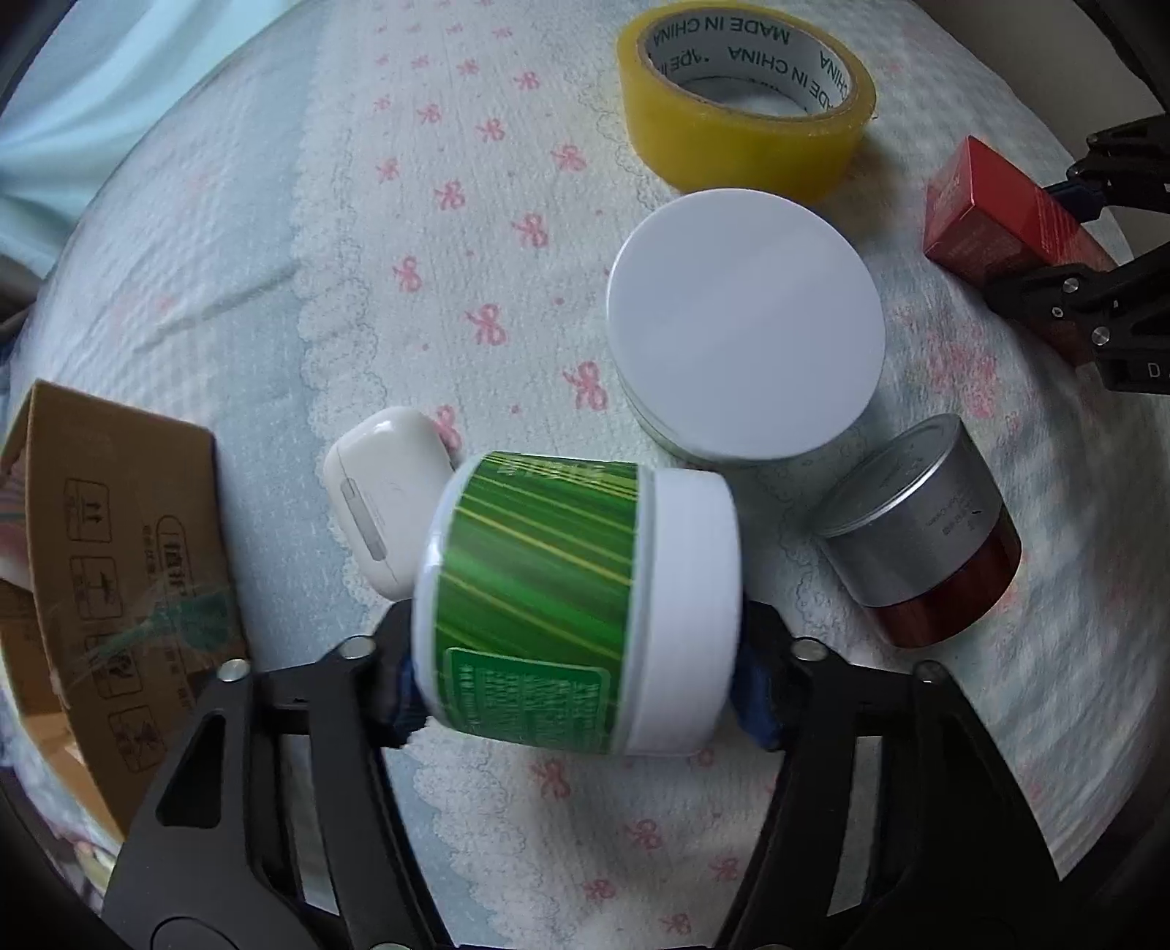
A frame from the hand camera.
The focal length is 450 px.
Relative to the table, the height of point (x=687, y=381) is 41 millimeters.
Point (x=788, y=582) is 0 millimeters above the table.
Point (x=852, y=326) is 42 millimeters above the table.
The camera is 129 millimeters above the table.
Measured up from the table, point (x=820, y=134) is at 39 millimeters.
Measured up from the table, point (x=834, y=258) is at 42 millimeters.
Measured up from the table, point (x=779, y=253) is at 42 millimeters.
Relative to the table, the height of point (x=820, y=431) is 41 millimeters.
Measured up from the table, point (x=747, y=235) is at 42 millimeters.
